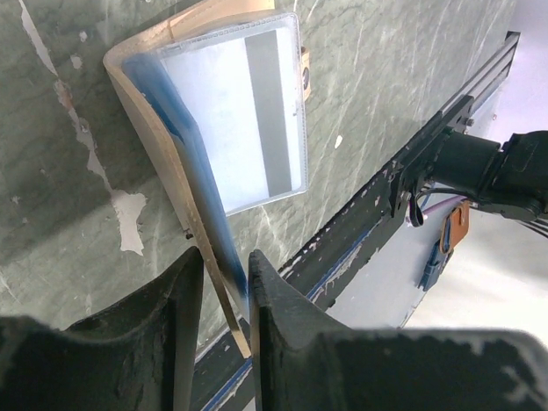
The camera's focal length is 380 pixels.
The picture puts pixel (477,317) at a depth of 102.3 centimeters.
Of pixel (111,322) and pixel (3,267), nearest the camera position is pixel (111,322).
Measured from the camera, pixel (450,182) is 45.3 centimeters away.
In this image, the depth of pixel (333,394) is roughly 3.4 centimeters.
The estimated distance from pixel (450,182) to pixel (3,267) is 44.3 centimeters.
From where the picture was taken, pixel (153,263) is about 18.9 centimeters away.
